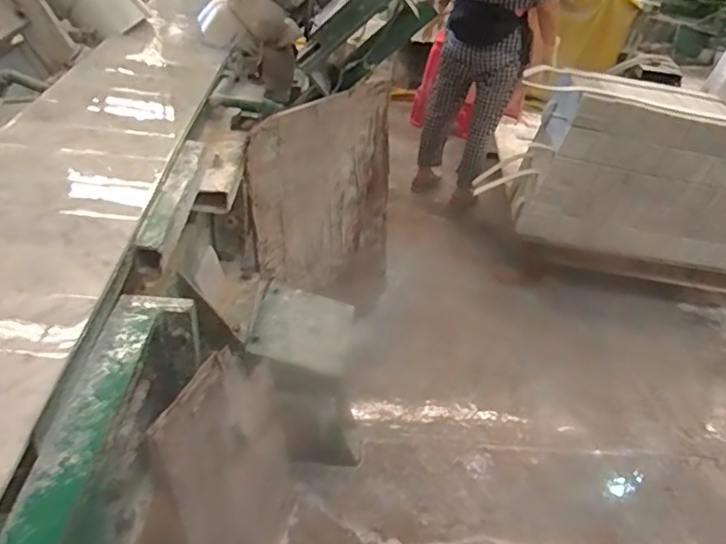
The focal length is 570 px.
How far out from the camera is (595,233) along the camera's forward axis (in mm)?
1922

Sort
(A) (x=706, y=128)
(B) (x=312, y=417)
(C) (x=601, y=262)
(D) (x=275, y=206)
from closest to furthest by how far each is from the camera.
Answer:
1. (B) (x=312, y=417)
2. (D) (x=275, y=206)
3. (A) (x=706, y=128)
4. (C) (x=601, y=262)

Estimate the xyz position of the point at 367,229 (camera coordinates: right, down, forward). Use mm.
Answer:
(24, -126, 1779)

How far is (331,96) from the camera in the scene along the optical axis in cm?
144.6

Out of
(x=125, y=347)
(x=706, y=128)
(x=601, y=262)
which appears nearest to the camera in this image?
(x=125, y=347)

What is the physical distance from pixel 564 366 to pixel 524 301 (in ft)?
0.997

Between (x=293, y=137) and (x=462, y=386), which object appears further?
(x=462, y=386)

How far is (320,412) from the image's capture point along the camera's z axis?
1305mm

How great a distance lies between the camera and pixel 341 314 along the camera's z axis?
1471 mm

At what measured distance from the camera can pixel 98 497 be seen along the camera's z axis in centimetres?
66.3

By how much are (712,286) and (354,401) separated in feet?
4.541

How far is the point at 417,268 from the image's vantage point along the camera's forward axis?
2.135 meters

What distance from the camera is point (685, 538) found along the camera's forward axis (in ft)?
4.419

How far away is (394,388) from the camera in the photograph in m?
1.645

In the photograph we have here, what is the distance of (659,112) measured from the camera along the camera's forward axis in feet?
5.252

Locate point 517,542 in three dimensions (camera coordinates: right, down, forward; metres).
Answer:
(0.377, 0.656, 1.319)

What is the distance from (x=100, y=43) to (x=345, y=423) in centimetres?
113.9

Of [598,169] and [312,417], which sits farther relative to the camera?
[598,169]

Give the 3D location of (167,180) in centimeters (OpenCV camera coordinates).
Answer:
(-34.1, -15.8, 106.0)

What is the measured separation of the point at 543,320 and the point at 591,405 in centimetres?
35.6

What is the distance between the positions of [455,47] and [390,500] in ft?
5.279

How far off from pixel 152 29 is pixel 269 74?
329 mm
